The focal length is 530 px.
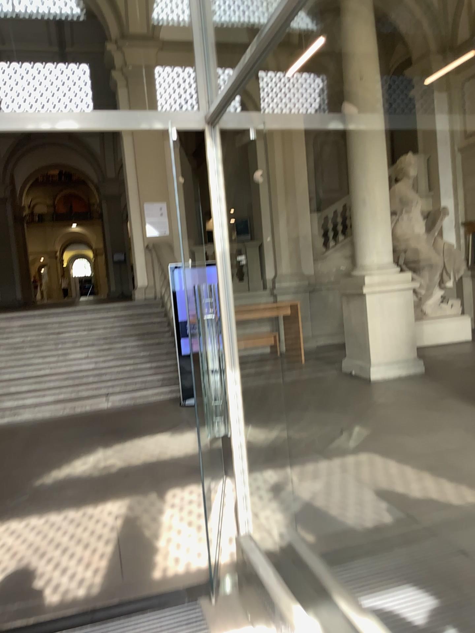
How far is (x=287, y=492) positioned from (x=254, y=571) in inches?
65.7

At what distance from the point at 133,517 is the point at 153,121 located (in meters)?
2.53

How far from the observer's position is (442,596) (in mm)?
2416

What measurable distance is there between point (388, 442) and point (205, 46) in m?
3.49

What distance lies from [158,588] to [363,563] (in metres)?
1.07

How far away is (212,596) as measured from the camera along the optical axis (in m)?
2.65

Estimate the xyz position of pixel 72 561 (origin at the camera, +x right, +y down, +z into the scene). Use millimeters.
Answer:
(-943, 1442, 3010)

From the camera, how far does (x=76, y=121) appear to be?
2443mm

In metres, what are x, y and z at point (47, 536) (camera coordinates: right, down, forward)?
(-1.20, 1.44, 3.33)

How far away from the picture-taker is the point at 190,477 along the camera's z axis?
422 centimetres

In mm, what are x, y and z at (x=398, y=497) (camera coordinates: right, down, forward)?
(1084, 1255, 3518)

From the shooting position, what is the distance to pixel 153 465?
455 centimetres

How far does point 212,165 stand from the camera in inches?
101

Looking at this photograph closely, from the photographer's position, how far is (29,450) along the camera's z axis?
4.97 meters

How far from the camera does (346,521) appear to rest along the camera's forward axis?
3244mm

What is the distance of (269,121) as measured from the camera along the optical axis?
2.49m
